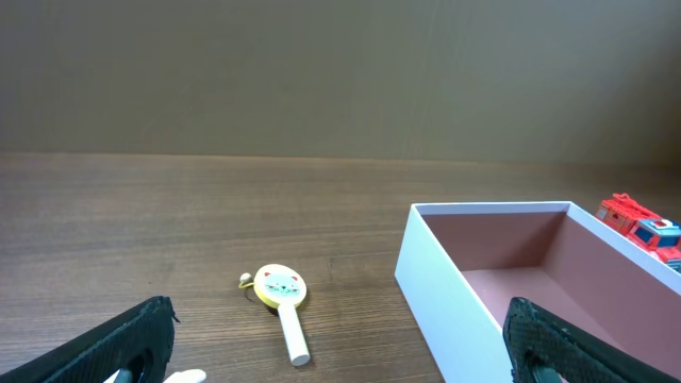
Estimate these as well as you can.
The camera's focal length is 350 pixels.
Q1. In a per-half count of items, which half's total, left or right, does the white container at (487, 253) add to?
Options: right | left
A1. right

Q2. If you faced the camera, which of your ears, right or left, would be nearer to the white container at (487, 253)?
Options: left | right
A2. left

